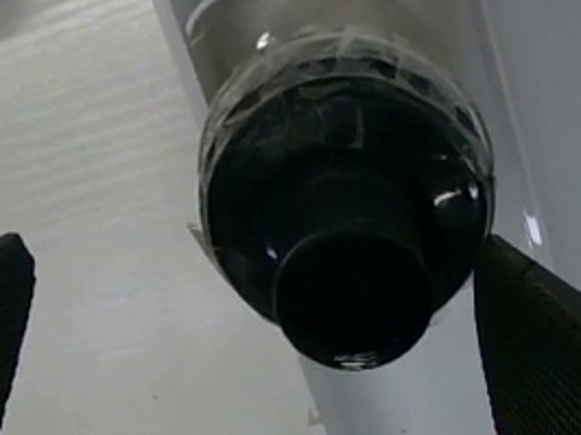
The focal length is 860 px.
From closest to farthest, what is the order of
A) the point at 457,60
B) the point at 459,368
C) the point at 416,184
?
the point at 416,184 < the point at 457,60 < the point at 459,368

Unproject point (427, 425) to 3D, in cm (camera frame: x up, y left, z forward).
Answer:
(-7.2, -4.8, 30.7)

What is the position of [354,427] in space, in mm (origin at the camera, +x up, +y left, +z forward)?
(-73, -23, 308)

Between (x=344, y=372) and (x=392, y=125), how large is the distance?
0.546ft

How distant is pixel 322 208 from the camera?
5.40 inches

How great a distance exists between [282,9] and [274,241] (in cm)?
12.7

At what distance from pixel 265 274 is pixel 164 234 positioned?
0.461ft

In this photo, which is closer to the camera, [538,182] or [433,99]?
[433,99]

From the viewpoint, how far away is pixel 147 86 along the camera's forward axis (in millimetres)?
274

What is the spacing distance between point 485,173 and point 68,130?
166mm

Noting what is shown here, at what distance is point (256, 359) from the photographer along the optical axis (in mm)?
306

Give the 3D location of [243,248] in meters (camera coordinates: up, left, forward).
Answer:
(-0.005, 0.009, 0.160)

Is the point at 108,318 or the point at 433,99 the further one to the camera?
the point at 108,318

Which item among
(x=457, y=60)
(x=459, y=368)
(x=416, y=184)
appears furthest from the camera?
(x=459, y=368)

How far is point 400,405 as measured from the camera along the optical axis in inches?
11.99

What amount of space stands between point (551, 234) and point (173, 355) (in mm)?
136

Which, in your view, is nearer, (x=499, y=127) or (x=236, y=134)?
(x=236, y=134)

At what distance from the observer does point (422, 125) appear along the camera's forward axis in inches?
5.95

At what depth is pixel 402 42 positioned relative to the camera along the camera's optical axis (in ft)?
0.553

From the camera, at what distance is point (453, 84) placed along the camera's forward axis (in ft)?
0.545

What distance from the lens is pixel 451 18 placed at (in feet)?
0.839

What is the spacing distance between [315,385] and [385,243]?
16.9cm

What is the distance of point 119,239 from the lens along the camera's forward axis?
0.294 m
